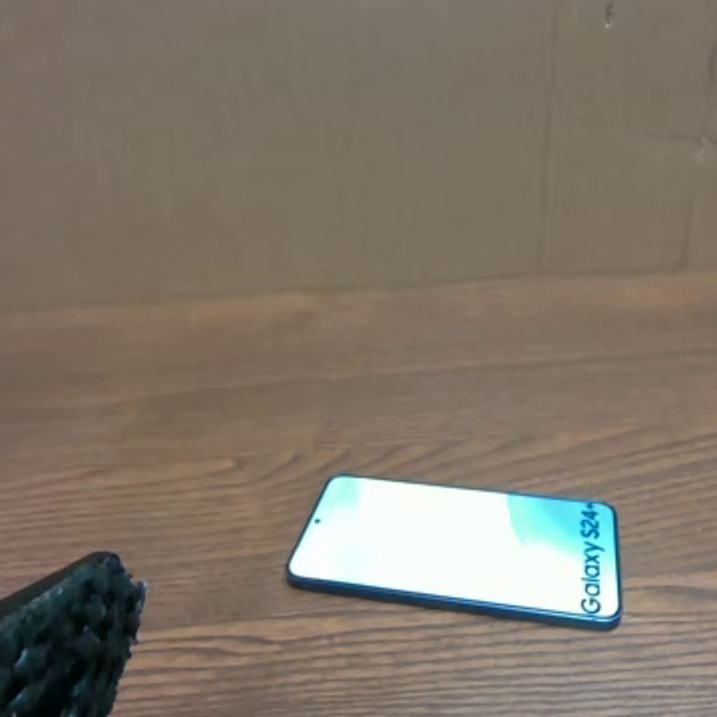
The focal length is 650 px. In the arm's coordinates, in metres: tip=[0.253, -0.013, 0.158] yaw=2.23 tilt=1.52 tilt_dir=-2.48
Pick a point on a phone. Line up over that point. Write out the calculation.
Phone: at (496, 554)
Spot straight below the gripper: below the image
Gap right in the image: about 0.023 m
Gap up in the image: about 0.157 m
Image right, in the arm's axes = (cos(yaw), sin(yaw)) = (cos(2.23), sin(2.23)) = (-0.612, 0.790)
Image up, in the arm's axes = (-sin(yaw), cos(yaw)) = (-0.790, -0.612)
Move = gap right * image right + gap up * image up = 0.023 * (-0.612, 0.790) + 0.157 * (-0.790, -0.612) = (-0.138, -0.078) m
Goal = tip + move = (0.253, -0.013) + (-0.138, -0.078) = (0.115, -0.091) m
Length of the move = sqrt((-0.138)^2 + (-0.078)^2) = 0.159 m
Already lined up (within 0.02 m)? 0.159 >= 0.02, so no
